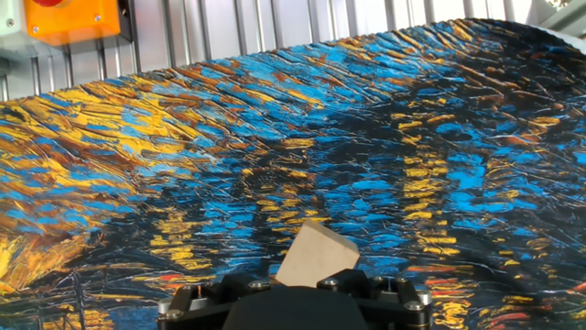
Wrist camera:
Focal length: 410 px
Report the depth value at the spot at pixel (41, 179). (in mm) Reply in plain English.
The camera sees the spot at pixel (41, 179) at a depth of 469 mm.
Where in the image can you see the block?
(315, 255)
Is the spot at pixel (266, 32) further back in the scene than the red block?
I can't spot any red block.
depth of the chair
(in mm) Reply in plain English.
I can't spot any chair.
